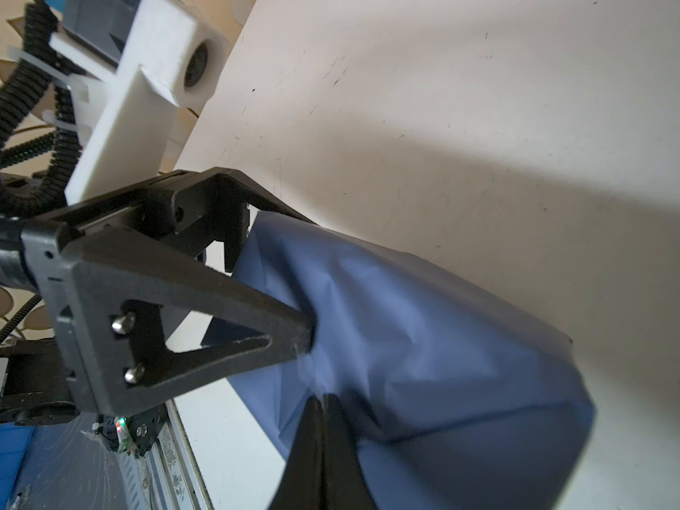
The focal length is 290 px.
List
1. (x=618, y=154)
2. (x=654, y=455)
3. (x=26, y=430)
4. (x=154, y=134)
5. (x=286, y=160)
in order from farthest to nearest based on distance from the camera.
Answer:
(x=26, y=430) > (x=286, y=160) > (x=618, y=154) > (x=654, y=455) > (x=154, y=134)

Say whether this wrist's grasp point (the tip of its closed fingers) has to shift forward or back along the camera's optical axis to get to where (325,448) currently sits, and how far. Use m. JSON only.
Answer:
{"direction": "back", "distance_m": 0.023}

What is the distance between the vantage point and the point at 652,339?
157 mm

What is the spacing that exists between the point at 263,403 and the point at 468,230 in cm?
17.6

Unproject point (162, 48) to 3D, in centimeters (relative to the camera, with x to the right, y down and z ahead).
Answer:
(-6.4, -7.0, 9.7)

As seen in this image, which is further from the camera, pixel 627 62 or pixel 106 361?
pixel 627 62

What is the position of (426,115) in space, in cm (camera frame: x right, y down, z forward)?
(7.7, -11.8, 25.8)

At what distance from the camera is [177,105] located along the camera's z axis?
113 mm

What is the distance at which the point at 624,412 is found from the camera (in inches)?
6.17

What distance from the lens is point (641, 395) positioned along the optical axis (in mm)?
155

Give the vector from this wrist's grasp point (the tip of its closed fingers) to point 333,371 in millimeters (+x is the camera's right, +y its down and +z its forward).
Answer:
(4, -10, 7)

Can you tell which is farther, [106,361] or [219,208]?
[219,208]

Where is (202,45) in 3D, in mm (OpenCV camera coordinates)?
(-54, -77, 106)

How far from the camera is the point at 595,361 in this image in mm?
166

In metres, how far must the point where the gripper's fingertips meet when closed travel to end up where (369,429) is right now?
0.02

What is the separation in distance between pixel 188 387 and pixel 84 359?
0.119 ft

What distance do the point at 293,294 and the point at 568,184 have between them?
18.9 cm

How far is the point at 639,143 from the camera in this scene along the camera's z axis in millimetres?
176

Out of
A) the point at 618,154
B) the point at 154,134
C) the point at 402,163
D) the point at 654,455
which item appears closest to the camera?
the point at 154,134

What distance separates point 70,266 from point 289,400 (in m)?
0.09

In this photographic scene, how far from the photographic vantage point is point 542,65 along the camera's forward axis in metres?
0.22

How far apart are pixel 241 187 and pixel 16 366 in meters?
0.34

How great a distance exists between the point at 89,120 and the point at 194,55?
2.38 inches

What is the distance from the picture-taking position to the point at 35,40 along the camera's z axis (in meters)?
0.10

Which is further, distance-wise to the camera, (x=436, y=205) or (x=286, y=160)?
(x=286, y=160)

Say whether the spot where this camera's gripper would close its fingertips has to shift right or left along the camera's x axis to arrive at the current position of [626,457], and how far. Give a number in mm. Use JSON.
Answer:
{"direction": "right", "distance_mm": 149}

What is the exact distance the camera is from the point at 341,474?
0.218ft
